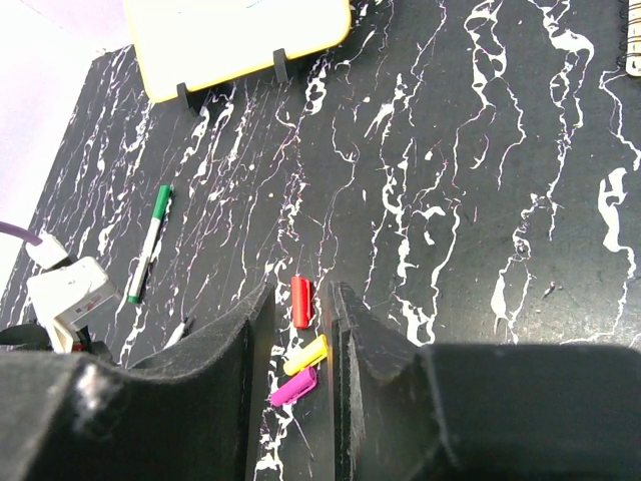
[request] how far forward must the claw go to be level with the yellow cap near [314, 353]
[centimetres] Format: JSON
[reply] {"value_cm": 4}
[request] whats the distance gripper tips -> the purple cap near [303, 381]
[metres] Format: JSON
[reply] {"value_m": 0.17}
